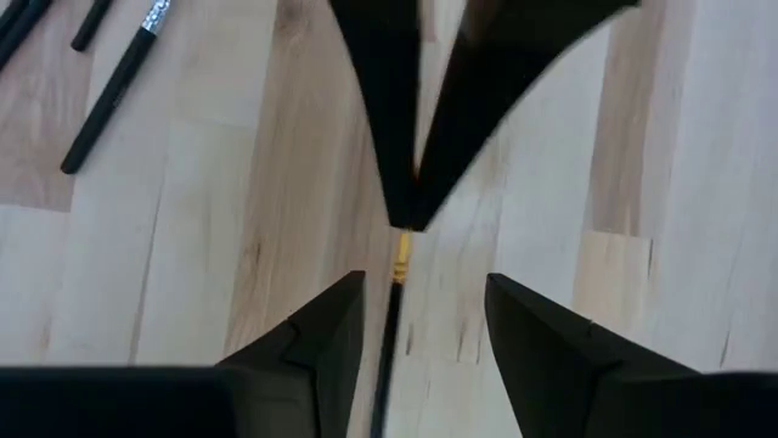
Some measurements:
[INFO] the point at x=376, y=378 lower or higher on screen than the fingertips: lower
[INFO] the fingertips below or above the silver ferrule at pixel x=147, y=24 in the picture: below
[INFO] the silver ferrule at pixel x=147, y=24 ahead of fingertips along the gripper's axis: 12 cm
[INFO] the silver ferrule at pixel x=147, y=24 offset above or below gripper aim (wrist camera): up: 8 cm
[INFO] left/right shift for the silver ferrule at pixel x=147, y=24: left: 13 cm
